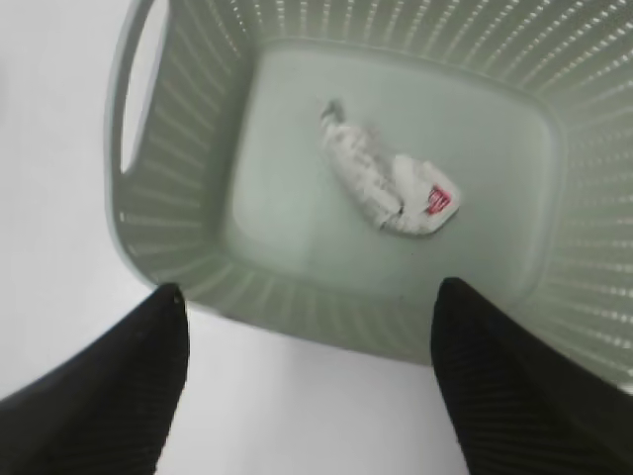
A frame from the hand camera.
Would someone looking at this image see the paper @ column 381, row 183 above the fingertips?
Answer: Yes.
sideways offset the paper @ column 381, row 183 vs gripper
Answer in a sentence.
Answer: The horizontal offset in the image from the tool tip to the paper @ column 381, row 183 is 3.2 cm right.
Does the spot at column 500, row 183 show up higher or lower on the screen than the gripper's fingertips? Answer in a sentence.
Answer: In the image, the spot at column 500, row 183 appears higher than the gripper's fingertips.
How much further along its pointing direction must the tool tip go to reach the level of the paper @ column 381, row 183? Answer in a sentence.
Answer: The approach depth from the fingertips to the paper @ column 381, row 183 is about 10.5 cm.
